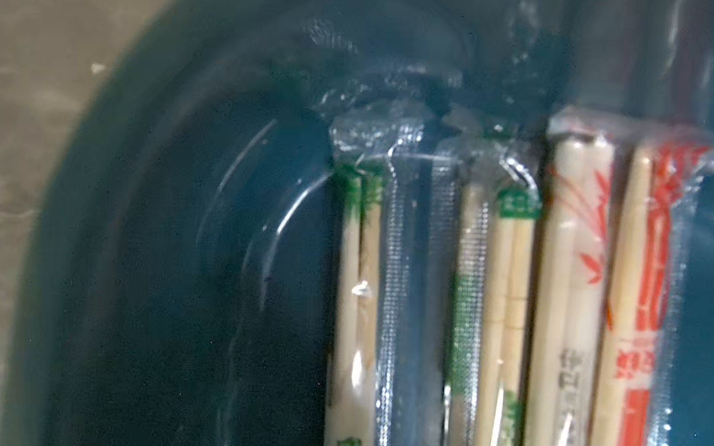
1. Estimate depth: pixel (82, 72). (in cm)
10.2cm
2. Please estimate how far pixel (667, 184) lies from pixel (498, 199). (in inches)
1.4in
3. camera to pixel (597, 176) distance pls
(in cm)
10.5cm
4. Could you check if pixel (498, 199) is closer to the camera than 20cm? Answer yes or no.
yes
